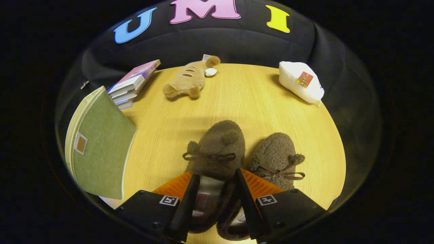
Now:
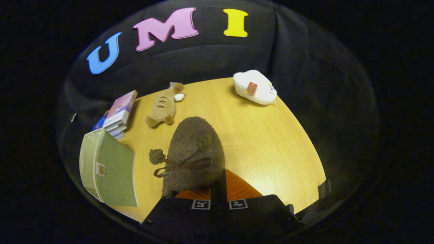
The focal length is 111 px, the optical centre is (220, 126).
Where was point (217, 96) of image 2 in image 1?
[256, 80]
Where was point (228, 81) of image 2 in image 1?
[268, 70]
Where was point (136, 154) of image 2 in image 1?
[138, 130]
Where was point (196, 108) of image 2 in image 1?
[230, 88]
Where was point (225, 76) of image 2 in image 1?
[264, 65]
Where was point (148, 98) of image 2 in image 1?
[171, 70]
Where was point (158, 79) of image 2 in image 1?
[187, 55]
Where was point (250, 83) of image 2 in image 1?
[303, 73]
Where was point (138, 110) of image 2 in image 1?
[156, 80]
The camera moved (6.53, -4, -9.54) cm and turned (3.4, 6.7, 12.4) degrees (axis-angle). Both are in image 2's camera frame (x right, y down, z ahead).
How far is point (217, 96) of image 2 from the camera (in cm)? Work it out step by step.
Match in image 1: (256, 80)
Lens distortion: too large to triangulate
Depth ≈ 50.2 cm
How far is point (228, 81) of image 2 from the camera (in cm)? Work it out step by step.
Match in image 1: (268, 70)
Lens distortion: too large to triangulate
Depth ≈ 58.9 cm
